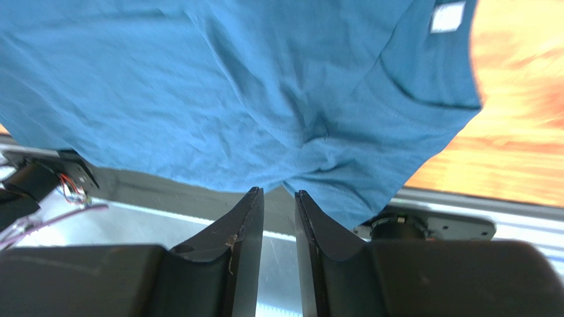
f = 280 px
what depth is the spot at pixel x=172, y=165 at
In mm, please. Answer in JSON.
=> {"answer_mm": 424}
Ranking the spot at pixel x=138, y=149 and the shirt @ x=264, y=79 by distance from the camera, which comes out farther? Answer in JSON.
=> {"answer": "spot at pixel x=138, y=149"}
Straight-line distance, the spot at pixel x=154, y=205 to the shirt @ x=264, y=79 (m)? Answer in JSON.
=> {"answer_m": 0.360}
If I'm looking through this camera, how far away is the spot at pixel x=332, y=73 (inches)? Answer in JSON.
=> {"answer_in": 10.2}
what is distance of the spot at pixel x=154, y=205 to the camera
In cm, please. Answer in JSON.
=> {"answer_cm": 52.0}
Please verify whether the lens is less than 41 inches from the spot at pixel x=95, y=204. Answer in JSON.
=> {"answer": true}
